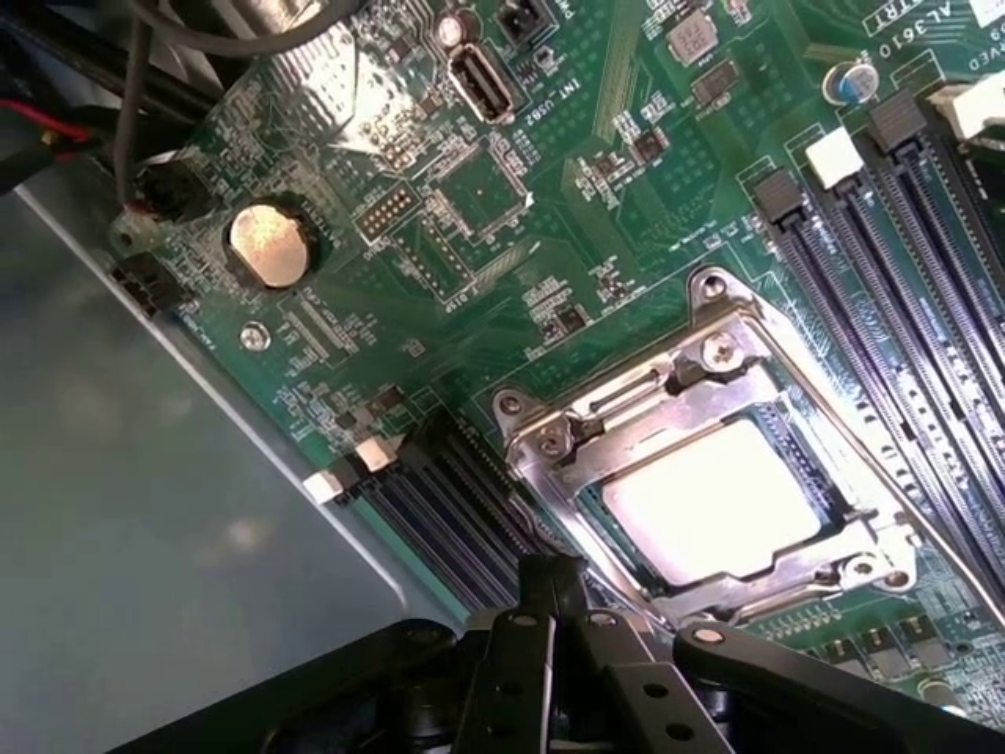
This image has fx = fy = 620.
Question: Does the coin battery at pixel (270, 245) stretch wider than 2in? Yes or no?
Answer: No.

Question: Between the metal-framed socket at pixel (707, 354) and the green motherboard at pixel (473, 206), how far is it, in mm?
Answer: 62mm.

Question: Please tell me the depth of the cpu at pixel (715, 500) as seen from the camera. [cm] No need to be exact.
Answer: 15cm.

